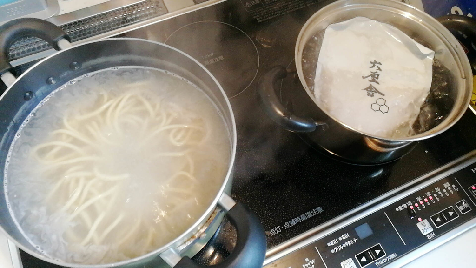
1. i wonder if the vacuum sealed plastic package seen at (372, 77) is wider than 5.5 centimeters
yes
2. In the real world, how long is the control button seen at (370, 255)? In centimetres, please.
~3.1 centimeters
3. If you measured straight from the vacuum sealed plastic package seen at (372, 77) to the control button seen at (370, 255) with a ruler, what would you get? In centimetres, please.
~21.2 centimeters
